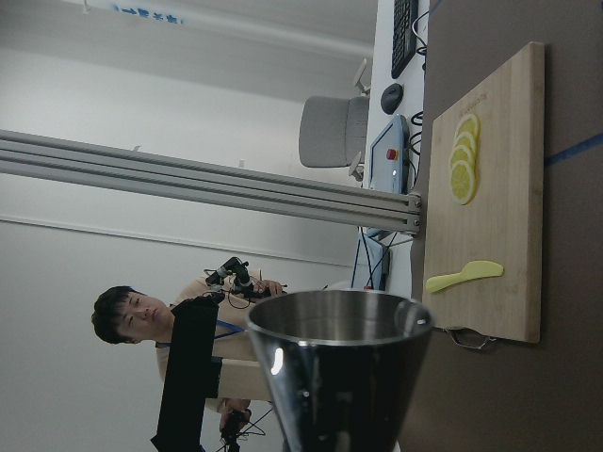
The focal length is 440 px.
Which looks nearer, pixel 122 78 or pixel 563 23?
pixel 563 23

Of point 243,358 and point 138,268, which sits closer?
point 243,358

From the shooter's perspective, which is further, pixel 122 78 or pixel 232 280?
pixel 122 78

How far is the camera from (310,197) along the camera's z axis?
2.348 ft

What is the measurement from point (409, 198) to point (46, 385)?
94.05 inches

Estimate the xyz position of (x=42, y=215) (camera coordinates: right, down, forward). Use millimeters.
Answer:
(-1474, -76, 2489)

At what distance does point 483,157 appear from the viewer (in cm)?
54.9

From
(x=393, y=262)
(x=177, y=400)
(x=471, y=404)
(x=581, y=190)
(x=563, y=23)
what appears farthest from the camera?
(x=177, y=400)

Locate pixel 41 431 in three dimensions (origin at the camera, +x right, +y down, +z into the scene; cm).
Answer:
(-136.3, 106.7, 228.3)

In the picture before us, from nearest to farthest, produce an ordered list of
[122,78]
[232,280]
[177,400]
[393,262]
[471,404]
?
[471,404] → [393,262] → [177,400] → [232,280] → [122,78]

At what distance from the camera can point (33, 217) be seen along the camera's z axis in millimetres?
2478

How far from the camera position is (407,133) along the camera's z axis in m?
1.129

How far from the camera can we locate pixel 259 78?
9.391 feet

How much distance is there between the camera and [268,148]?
9.178ft

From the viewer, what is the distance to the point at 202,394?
123.1cm

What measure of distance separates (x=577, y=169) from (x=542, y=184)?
43mm

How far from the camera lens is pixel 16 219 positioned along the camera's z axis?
2.457 m

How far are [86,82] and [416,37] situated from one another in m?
2.263

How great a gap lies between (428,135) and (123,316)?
131.5cm

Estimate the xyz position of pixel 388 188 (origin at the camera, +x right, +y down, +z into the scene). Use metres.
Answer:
(0.228, -0.105, 1.153)

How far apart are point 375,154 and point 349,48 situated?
156.4 cm

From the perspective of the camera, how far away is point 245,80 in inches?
111.93

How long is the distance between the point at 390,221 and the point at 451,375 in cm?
26.1
